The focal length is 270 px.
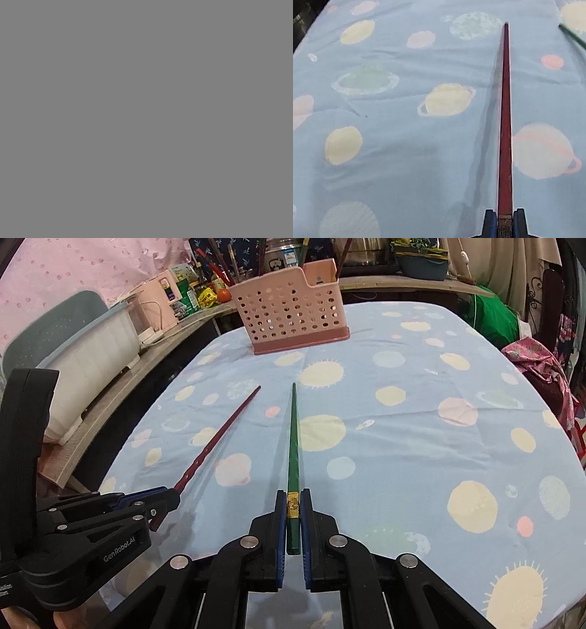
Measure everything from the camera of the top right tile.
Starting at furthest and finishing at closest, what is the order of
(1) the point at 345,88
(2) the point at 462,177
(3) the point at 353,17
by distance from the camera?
(3) the point at 353,17, (1) the point at 345,88, (2) the point at 462,177

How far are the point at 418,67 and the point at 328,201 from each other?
0.440 ft

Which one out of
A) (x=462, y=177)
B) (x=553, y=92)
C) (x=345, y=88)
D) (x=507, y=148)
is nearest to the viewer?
(x=507, y=148)

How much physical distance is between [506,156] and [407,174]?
0.07m

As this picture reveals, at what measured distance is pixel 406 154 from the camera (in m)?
0.19

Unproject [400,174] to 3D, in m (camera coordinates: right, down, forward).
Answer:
(-0.027, 0.036, 0.182)

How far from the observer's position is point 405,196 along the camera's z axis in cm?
17.1

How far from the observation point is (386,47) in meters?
0.27

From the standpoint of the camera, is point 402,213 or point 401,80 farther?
point 401,80

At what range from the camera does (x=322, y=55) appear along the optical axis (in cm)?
29.4

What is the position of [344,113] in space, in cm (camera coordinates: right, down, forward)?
(-8.3, -0.6, 22.8)

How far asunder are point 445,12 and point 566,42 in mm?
136

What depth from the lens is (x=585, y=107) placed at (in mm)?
181

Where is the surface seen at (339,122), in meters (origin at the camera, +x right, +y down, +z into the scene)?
(-0.086, 0.001, 0.224)

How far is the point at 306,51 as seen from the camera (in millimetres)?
311

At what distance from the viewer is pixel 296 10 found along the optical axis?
56.2cm

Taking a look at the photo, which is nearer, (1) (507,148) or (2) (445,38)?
(1) (507,148)

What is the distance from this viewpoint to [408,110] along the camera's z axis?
0.702 ft

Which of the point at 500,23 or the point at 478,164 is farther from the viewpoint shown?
the point at 500,23

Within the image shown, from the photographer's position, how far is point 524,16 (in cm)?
26.0

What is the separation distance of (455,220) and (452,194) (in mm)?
17

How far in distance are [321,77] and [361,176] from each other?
136 millimetres

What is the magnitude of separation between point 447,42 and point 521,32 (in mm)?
72
